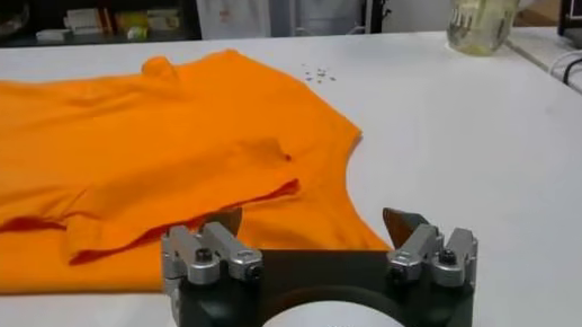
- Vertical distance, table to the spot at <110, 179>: 0.000 m
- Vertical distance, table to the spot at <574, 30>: 0.020 m
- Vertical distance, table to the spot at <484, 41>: 0.022 m
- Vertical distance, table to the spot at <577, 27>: 0.022 m
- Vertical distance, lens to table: 0.190 m
